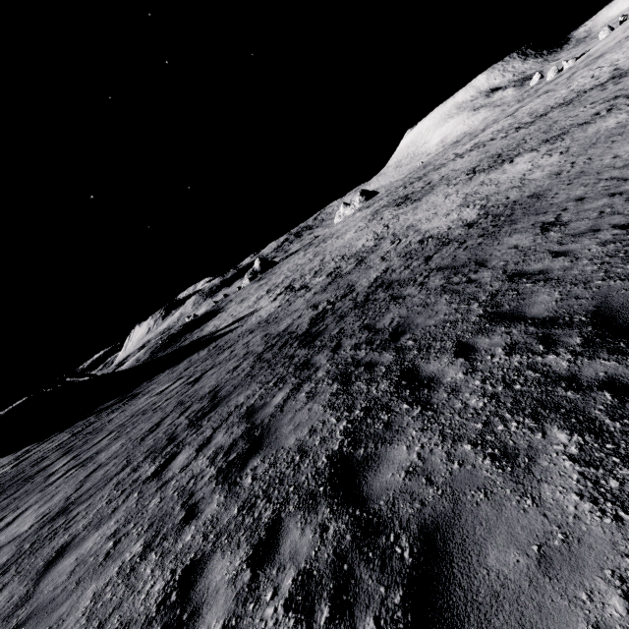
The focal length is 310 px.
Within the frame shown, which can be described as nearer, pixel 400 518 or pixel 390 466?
pixel 400 518

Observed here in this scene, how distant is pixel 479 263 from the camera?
9672mm

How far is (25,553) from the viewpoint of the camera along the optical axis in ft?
21.1

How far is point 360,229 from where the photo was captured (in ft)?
151

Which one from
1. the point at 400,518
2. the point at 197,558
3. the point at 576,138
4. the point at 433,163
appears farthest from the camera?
the point at 433,163

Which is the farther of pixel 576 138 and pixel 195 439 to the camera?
pixel 576 138

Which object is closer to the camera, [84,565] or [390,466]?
[390,466]

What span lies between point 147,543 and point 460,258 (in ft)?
37.7

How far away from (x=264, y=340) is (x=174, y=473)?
952 centimetres

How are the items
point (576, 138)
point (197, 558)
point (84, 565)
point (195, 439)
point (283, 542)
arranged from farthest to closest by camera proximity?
point (576, 138), point (195, 439), point (84, 565), point (197, 558), point (283, 542)

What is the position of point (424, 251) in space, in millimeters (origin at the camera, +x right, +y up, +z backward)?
(5586, 3231, -16031)

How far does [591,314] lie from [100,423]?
67.4ft

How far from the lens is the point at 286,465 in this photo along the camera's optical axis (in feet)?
15.9

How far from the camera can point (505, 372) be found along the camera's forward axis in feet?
14.1

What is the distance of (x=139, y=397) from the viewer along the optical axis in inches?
735

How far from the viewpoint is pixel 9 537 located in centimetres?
775

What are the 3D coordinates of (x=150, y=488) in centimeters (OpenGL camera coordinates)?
(-333, -355, -640)

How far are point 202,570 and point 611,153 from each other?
19216 millimetres

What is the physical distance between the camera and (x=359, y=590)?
263 centimetres

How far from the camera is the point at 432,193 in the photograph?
3444 centimetres

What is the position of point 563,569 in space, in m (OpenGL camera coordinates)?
(1.67, -1.71, -2.11)

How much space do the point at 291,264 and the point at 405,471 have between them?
205 ft

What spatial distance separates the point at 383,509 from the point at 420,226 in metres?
22.7
